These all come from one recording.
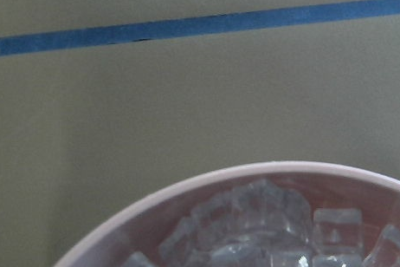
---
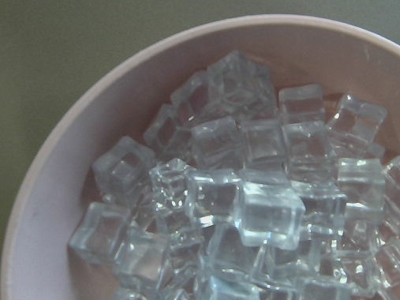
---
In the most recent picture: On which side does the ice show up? Left.
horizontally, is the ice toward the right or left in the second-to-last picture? Right.
